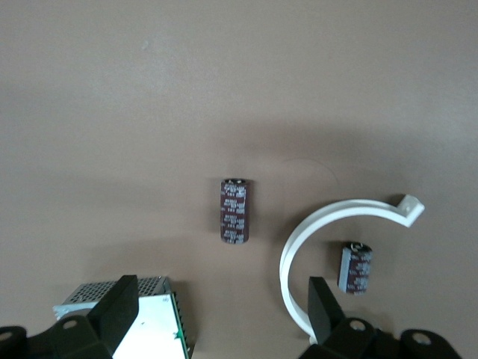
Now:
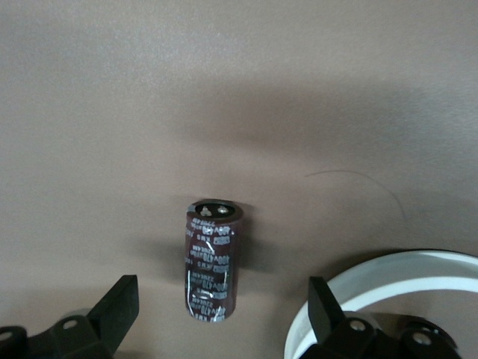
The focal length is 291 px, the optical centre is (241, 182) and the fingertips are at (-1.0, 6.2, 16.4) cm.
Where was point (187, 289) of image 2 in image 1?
[222, 226]
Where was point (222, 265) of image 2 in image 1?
[241, 208]
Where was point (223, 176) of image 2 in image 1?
[238, 165]
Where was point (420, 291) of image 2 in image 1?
[350, 218]
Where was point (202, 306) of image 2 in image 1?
[231, 234]
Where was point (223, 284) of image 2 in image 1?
[242, 219]
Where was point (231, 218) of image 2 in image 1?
[245, 183]
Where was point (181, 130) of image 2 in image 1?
[215, 141]
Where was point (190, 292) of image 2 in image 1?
[223, 228]
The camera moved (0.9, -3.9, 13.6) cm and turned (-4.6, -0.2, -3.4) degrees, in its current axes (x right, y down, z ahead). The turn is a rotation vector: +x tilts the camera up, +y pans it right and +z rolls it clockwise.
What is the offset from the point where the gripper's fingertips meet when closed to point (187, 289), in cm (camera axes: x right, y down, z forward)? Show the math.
Same point in image 1: (222, 226)
Lens distortion: small
Corrected for the turn = (222, 226) rotated by (4.6, 0.2, 3.4) degrees = (221, 201)
Disparity in y = 201 − 289 = -88 px
Pixels from centre = 201 − 182 = 19 px
Depth = (focal length × move down − pixels from centre × move ahead) ÷ disparity = (291 × (-3.9) − 19 × 13.6) ÷ (-88) = (-1134.9 − 258.4) ÷ (-88) = -1393.3 ÷ (-88) = 15.8 cm
Right of the camera = (x − centre x) × depth ÷ focal length = (187 − 241) × 15.8 ÷ 291 = -2.9 cm
Down from the camera = (y − centre y) × depth ÷ focal length = (289 − 182) × 15.8 ÷ 291 = 5.8 cm
From the fingertips = (right, down, depth) − fingertips = (-2.9, 5.8, 15.8) − (-1.0, 6.2, 16.4) = (-1.9, -0.4, -0.6) cm
Between the fingers? yes
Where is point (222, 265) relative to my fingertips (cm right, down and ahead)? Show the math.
Same point in image 1: (241, 208)
Lens distortion: small
Corrected for the turn = (241, 208) rotated by (4.6, 0.2, 3.4) degrees = (241, 185)
Disparity in y = 185 − 265 = -80 px
Pixels from centre = 185 − 182 = 3 px
Depth = (focal length × move down − pixels from centre × move ahead) ÷ disparity = (291 × (-3.9) − 3 × 13.6) ÷ (-80) = (-1134.9 − 40.8) ÷ (-80) = -1175.7 ÷ (-80) = 14.7 cm
Right of the camera = (x − centre x) × depth ÷ focal length = (222 − 241) × 14.7 ÷ 291 = -1.0 cm
Down from the camera = (y − centre y) × depth ÷ focal length = (265 − 182) × 14.7 ÷ 291 = 4.2 cm
From the fingertips = (right, down, depth) − fingertips = (-1.0, 4.2, 14.7) − (-1.0, 6.2, 16.4) = (0.0, -2.0, -1.7) cm
Between the fingers? no
